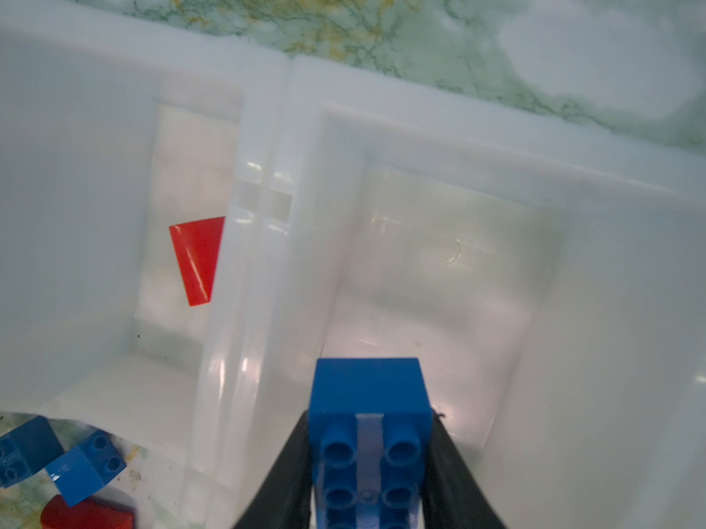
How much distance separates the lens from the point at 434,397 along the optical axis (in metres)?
0.159

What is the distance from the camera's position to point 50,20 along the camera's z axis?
0.282 ft

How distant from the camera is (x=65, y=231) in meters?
0.152

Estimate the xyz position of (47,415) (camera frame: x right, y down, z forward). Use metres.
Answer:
(-0.153, 0.071, 0.156)

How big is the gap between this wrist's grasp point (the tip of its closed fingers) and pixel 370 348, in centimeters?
6.8

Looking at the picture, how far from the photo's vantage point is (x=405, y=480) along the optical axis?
0.259 feet

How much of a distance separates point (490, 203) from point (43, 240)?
0.690 ft

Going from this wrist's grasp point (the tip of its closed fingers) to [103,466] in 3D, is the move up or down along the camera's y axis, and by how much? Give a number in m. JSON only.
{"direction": "down", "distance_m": 0.077}

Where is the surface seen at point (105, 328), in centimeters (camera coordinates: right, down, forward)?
(-15.3, 3.7, 19.1)

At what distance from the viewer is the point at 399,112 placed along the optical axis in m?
0.070

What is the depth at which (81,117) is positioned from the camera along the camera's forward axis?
143mm

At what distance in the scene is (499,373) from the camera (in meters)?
0.149

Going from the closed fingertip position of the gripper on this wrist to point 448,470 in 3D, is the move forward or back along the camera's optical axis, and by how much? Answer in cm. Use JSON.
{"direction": "back", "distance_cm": 2.6}

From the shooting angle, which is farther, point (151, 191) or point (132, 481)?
point (132, 481)

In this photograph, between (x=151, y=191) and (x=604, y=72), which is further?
(x=151, y=191)

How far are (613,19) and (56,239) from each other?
27.0 cm

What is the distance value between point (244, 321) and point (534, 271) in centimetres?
12.8

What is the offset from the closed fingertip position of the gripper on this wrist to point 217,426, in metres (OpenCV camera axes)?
(-0.045, -0.001, 0.000)

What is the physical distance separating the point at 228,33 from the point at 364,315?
156 mm

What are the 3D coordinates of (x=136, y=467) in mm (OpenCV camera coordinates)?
(-151, 133, 217)

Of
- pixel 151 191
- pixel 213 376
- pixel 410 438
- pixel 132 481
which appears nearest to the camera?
pixel 410 438

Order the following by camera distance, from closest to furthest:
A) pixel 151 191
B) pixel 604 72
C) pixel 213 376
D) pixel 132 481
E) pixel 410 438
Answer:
pixel 410 438 → pixel 213 376 → pixel 604 72 → pixel 151 191 → pixel 132 481

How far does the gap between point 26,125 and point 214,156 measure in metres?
0.070

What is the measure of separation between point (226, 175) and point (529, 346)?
0.175 metres

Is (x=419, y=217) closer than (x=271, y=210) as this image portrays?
No

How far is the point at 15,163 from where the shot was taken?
0.415 feet

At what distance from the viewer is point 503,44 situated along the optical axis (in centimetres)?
12.9
